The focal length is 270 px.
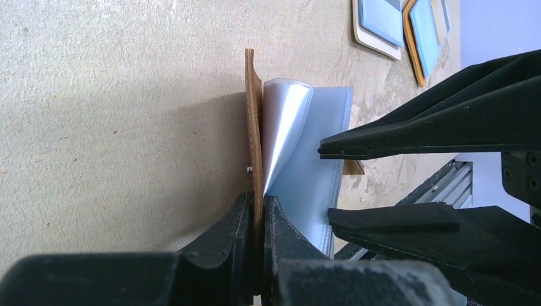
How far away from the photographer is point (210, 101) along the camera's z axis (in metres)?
0.159

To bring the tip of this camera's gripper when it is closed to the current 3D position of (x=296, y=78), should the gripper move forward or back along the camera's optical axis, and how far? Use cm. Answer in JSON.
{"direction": "forward", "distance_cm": 5.9}

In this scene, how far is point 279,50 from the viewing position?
7.63 inches

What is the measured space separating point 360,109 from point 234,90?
15.1 cm

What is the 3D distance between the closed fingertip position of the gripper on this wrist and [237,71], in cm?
8.1

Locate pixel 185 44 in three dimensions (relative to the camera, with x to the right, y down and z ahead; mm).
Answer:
(-48, -60, 147)

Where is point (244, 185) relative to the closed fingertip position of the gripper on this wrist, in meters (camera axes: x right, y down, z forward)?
(-0.012, -0.005, 0.030)

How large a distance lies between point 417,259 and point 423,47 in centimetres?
34.2

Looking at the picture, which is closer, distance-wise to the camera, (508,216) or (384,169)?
(508,216)

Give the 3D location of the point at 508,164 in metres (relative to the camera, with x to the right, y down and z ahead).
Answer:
(0.105, 0.004, 0.121)

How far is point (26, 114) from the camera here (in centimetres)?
10.5

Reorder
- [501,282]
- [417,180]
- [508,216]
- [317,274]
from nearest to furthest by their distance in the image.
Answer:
[317,274], [501,282], [508,216], [417,180]

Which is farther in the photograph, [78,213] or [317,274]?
[78,213]

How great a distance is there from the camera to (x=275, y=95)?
14.2cm

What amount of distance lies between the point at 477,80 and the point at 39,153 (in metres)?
0.181

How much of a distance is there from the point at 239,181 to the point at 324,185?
0.060 meters

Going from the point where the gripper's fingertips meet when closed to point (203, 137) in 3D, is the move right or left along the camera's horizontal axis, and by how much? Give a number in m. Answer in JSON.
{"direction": "left", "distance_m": 0.033}

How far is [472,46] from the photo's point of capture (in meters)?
0.528

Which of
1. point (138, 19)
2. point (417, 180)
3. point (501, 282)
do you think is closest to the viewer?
point (501, 282)

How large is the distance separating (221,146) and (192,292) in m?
0.127

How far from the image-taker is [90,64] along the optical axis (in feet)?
0.388

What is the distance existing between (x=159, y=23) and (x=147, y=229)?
104 mm

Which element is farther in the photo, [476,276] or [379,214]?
[379,214]

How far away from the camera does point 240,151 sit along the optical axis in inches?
6.89

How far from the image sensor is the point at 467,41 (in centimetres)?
53.1

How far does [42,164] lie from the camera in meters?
0.109

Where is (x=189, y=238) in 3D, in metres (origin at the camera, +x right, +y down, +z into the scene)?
(-0.048, 0.046, 0.154)
